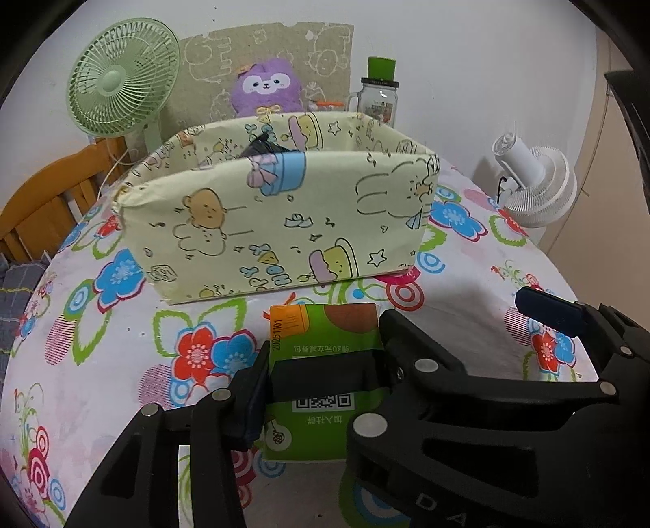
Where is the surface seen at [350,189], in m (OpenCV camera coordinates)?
(0.012, -0.050, 0.126)

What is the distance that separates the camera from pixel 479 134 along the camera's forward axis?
55.8cm

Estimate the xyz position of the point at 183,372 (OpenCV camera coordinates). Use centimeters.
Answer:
(-9.3, 5.7, 13.5)

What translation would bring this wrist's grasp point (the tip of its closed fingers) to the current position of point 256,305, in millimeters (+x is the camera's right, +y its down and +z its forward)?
(-50, -20, 42)

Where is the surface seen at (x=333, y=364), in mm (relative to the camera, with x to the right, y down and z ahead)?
(2, 32, 95)

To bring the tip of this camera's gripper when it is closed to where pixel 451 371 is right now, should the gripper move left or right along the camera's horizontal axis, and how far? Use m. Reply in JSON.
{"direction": "right", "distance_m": 0.035}

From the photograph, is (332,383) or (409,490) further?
(332,383)

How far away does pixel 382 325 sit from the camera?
10.3cm

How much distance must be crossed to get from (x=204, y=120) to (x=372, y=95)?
37.9cm

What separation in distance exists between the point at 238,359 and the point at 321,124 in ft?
0.754

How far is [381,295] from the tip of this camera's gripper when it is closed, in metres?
0.071

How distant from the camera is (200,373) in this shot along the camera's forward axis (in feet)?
0.445

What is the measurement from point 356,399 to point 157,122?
1.796 ft

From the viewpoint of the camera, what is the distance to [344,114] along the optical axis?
8.61 inches

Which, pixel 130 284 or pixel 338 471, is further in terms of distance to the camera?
pixel 130 284

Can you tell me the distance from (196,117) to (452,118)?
667mm

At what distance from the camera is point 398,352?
0.081 meters

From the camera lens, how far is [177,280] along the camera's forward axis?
0.473ft

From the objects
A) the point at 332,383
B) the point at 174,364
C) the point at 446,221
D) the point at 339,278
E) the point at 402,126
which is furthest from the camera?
the point at 402,126

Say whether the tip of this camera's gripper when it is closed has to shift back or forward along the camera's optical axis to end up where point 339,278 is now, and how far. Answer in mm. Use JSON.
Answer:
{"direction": "forward", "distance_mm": 50}

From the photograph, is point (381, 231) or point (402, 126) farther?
point (402, 126)

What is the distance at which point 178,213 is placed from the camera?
10.9cm

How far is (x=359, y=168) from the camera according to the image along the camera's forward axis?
0.118m

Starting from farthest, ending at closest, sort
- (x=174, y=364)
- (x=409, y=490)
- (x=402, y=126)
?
(x=402, y=126), (x=174, y=364), (x=409, y=490)

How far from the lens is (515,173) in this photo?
0.495 m

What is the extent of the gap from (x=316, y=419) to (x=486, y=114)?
33.59 inches

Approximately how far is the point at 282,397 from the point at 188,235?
0.099 meters
